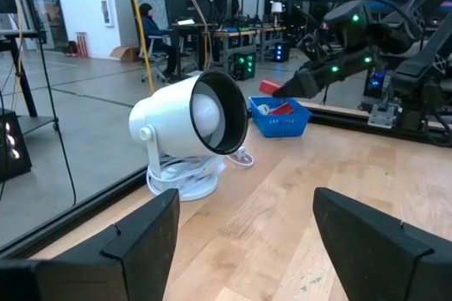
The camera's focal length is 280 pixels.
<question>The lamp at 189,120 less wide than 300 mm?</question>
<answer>yes</answer>
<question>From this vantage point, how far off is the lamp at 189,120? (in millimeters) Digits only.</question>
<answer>320</answer>
